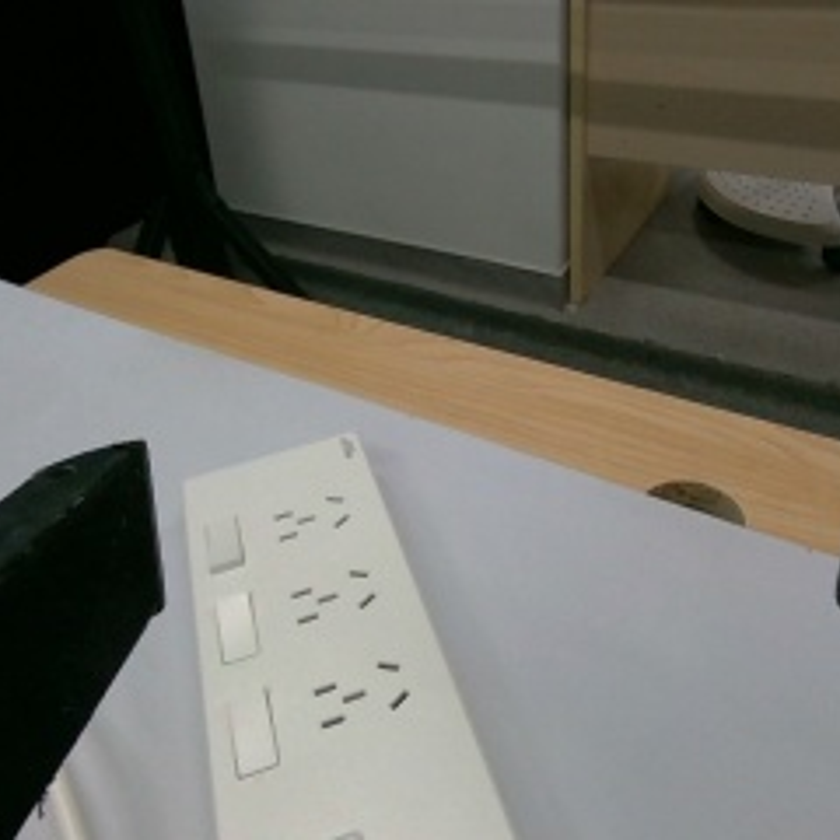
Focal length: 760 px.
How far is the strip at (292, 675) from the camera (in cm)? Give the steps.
Real size ≈ 8.4 cm
Edges: (203, 703), (435, 633)
Size in pixels = √((435 - 203)² + (703 - 633)²) = 242 px
Distance from the camera = focal length × real size / size in pixels = 760 × 8.4 / 242 = 26.4 cm
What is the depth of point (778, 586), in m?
0.305
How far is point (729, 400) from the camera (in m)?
1.346
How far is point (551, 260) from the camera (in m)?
1.580
